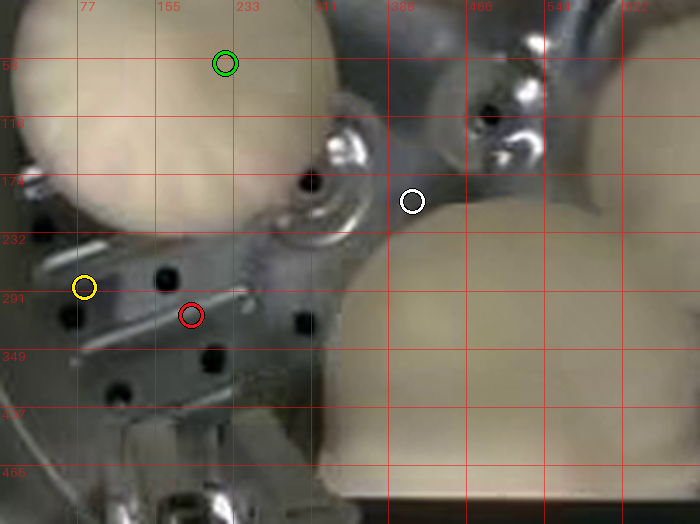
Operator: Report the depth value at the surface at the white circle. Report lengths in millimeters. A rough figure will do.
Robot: 299
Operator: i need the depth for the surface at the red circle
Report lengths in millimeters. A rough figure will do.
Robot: 298
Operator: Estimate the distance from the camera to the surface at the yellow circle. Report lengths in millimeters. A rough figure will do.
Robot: 297
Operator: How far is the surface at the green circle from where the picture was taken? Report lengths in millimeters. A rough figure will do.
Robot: 258
